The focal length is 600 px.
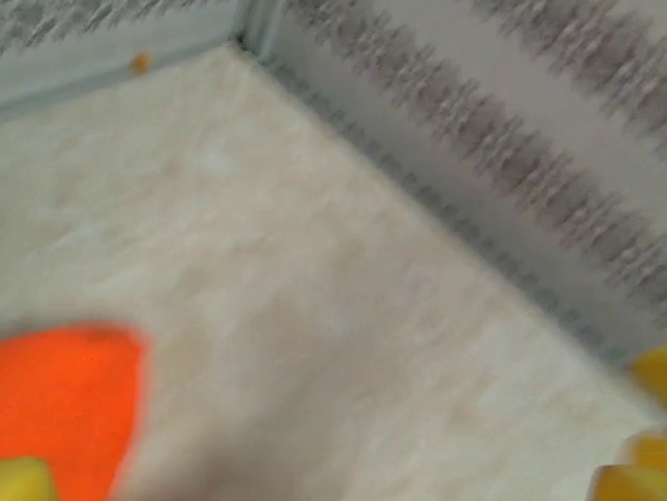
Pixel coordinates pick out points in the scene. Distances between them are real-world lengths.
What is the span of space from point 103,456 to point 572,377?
1.387ft

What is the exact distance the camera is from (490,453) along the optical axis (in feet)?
1.57

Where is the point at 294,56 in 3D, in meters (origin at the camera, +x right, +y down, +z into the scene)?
(-0.048, -0.235, 0.734)

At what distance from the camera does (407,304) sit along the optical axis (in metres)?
0.55

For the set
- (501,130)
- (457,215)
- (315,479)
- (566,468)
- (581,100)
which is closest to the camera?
(315,479)

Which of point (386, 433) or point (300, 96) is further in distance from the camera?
point (300, 96)

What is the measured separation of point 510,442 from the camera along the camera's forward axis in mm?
493

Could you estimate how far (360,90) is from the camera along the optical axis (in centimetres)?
69.7

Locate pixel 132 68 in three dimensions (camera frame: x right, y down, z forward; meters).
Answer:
(-0.210, -0.189, 0.620)

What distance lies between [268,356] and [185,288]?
0.282ft

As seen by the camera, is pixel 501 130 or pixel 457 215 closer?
pixel 501 130

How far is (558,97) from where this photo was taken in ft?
1.85

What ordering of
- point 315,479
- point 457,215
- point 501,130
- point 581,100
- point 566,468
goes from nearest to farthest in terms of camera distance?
point 315,479 < point 566,468 < point 581,100 < point 501,130 < point 457,215

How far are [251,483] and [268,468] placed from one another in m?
0.02

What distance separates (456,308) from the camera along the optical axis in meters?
0.57

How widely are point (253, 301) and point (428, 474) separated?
0.632 feet

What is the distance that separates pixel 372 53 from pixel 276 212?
0.23m

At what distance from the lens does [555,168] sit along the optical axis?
1.950 ft

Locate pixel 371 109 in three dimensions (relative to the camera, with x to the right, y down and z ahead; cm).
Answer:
(4.3, -16.3, 69.9)

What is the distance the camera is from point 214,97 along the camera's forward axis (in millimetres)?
627

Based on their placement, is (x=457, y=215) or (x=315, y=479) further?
(x=457, y=215)

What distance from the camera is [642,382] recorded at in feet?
0.99

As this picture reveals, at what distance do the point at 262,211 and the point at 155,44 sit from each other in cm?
24.2
